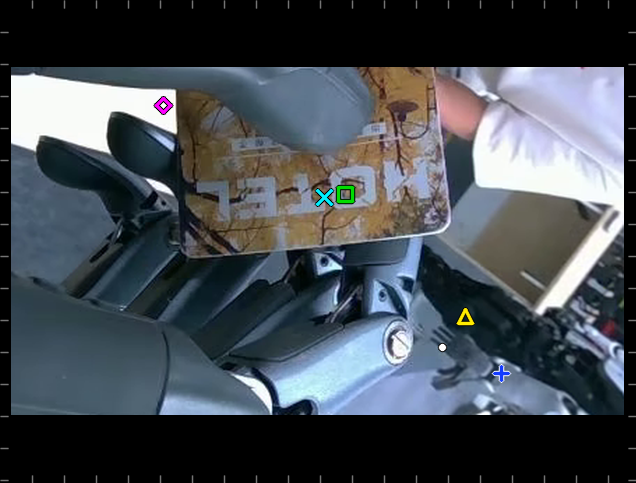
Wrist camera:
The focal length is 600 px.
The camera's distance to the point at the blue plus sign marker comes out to 1.8 m.
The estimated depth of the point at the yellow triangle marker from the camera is 2.0 m.
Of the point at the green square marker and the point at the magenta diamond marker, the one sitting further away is the point at the magenta diamond marker.
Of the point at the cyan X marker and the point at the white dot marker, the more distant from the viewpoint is the point at the white dot marker.
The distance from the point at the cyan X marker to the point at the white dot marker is 1.9 m.
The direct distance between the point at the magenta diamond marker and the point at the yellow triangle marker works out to 1.7 m.
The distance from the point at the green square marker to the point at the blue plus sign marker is 1.8 m.
